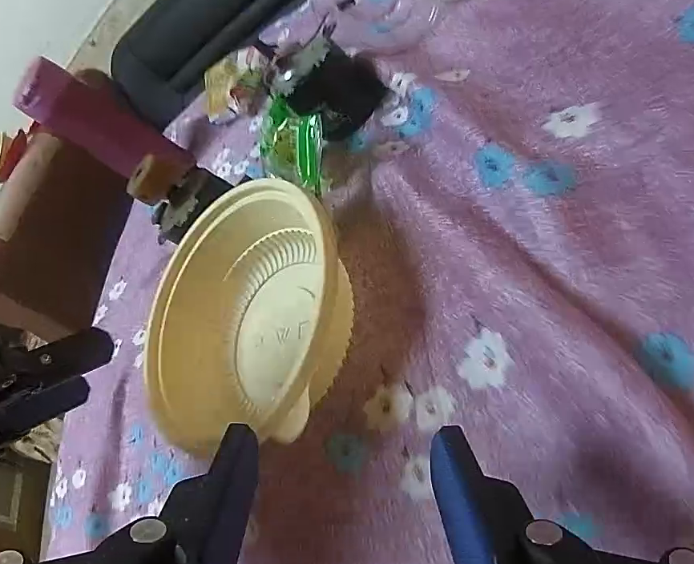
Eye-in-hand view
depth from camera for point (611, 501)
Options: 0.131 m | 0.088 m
0.131 m
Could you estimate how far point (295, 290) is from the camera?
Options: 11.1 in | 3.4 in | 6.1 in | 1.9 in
11.1 in
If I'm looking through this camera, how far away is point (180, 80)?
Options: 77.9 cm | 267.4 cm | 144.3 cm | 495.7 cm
144.3 cm
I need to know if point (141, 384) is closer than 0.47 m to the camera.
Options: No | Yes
Yes
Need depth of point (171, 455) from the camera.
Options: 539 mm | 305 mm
305 mm
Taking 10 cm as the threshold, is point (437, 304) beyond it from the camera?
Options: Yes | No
Yes
